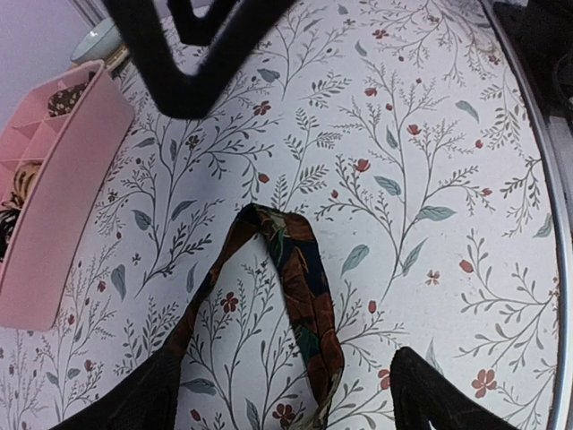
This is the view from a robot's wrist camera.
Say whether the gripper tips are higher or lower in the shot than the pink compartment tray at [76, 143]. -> lower
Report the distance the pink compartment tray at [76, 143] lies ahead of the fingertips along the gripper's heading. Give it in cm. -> 19.4 cm
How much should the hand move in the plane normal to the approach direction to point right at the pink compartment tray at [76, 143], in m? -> 0.209 m to the left / 0.039 m up
